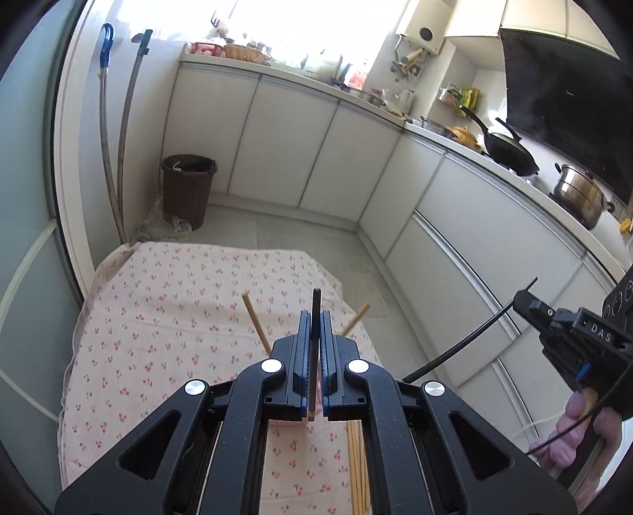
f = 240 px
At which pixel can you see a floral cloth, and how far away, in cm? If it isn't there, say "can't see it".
(x=166, y=309), 40.1cm

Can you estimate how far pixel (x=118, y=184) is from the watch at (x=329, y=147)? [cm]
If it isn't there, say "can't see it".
can't see it

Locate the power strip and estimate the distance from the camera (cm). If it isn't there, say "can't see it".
can't see it

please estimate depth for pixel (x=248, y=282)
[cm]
Estimated at 53.7cm.

